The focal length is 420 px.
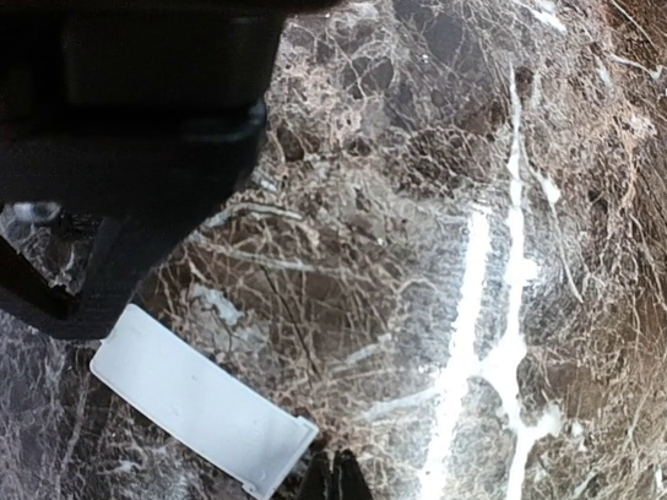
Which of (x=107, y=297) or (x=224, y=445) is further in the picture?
(x=224, y=445)

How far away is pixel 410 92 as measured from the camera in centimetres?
12.5

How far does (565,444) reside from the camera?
4.40 inches

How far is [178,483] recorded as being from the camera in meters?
0.10

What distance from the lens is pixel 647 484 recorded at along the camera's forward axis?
0.11m

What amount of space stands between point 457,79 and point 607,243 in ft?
0.25

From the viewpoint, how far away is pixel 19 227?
0.349ft

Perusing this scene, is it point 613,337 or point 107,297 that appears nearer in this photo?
point 107,297

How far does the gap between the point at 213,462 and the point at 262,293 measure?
0.161ft

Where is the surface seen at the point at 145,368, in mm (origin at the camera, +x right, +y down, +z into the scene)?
(-51, 32, 103)

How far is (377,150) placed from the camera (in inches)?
4.76

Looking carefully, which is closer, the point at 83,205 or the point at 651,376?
the point at 83,205

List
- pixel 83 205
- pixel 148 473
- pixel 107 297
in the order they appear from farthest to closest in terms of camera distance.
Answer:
pixel 148 473
pixel 107 297
pixel 83 205

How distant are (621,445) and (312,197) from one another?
13.6 centimetres

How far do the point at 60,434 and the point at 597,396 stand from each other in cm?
16.9

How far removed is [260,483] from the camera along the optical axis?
102mm

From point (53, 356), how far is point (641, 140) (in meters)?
0.22

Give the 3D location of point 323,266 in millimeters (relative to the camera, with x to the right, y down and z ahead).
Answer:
(-3, 4, 114)

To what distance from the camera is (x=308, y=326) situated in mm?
111

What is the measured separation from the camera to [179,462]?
0.10m

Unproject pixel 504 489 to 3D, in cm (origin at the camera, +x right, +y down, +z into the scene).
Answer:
(5.3, 7.4, 10.8)

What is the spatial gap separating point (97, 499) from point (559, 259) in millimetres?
161

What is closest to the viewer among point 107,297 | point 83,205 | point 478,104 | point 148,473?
point 83,205
